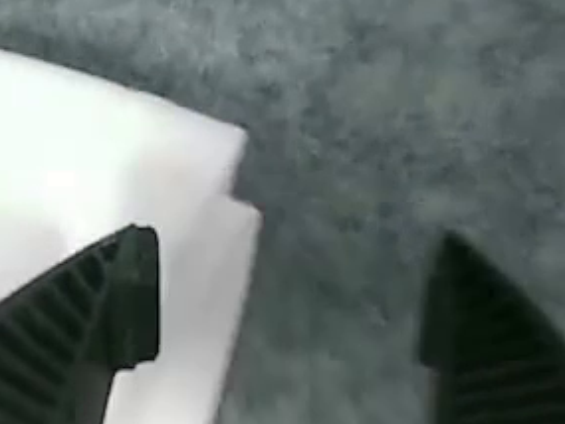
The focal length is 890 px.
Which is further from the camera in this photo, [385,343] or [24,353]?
[385,343]

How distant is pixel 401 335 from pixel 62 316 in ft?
0.202

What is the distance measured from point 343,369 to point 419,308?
0.62 inches

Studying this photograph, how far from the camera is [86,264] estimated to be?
0.117m

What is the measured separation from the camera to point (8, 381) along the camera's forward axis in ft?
0.320

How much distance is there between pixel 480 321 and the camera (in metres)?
0.111

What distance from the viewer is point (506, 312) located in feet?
0.368

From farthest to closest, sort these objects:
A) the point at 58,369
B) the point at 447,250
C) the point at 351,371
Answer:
the point at 351,371
the point at 447,250
the point at 58,369

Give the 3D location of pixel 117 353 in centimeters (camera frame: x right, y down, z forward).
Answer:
(-2.1, 1.8, 11.6)

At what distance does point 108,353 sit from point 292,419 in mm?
45

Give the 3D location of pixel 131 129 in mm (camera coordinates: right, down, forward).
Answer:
(-23, -12, 133)

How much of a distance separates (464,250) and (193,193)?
0.041 metres

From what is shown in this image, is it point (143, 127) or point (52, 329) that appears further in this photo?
point (143, 127)

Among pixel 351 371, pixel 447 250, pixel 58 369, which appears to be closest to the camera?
pixel 58 369

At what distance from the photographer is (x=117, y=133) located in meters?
0.133

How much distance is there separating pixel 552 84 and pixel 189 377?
2.93 inches

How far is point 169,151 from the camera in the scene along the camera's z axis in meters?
0.135

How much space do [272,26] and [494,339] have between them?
0.194 ft

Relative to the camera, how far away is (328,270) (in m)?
0.146

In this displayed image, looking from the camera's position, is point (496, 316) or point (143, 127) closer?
point (496, 316)

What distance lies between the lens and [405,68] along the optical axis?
0.468 feet

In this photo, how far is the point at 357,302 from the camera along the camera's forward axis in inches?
5.79

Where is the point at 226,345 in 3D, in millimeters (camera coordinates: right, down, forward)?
(-9, 21, 143)
